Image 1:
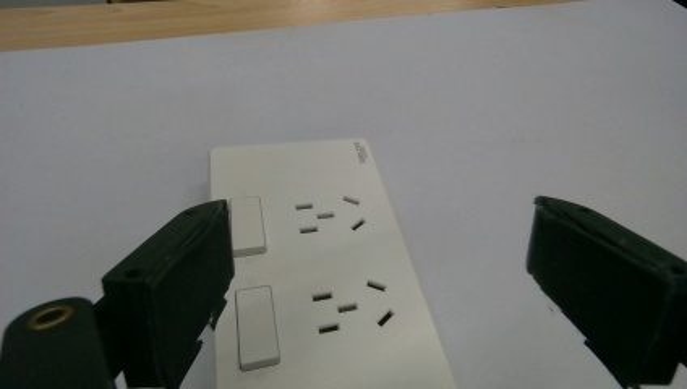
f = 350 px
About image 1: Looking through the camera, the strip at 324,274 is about 147 mm away.
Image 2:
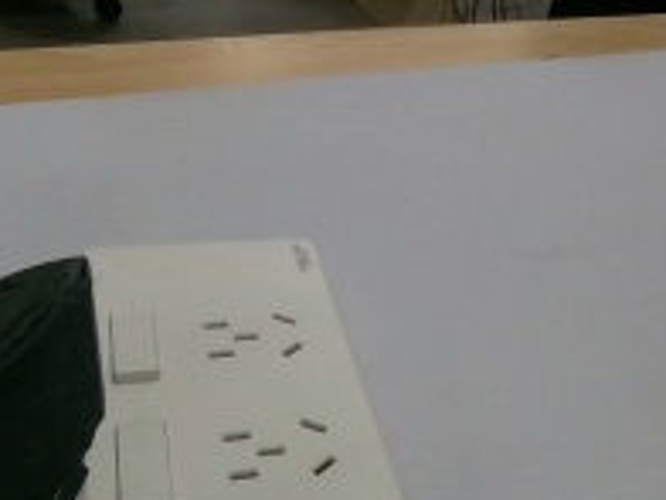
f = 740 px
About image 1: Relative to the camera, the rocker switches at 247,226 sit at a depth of 153 mm.
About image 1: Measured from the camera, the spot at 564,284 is 81 mm away.
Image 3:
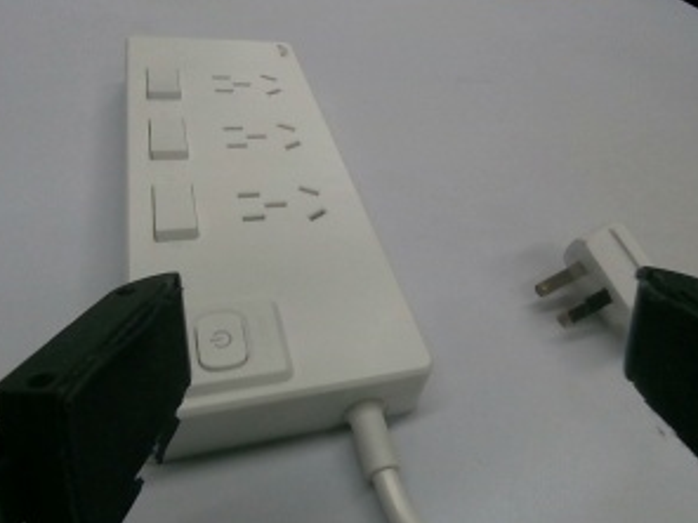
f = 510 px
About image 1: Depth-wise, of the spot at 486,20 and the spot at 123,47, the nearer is the spot at 123,47.
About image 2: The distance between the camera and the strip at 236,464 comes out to 206 mm.
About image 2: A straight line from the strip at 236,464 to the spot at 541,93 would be 351 mm long.
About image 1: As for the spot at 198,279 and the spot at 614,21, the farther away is the spot at 614,21.
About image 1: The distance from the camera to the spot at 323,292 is 142 mm.
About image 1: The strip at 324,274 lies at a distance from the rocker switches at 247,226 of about 40 mm.
